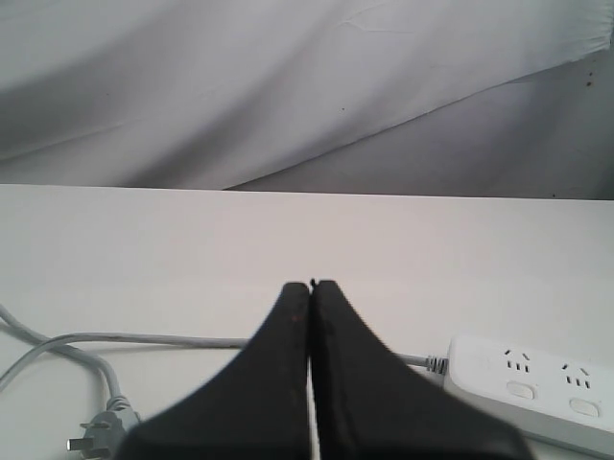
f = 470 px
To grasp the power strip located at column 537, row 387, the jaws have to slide right.
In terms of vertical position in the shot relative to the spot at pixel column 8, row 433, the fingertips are further up.
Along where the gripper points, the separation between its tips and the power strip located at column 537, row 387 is 17.5 centimeters.
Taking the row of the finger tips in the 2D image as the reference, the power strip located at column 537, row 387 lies below it.
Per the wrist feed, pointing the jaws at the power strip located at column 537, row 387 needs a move down.
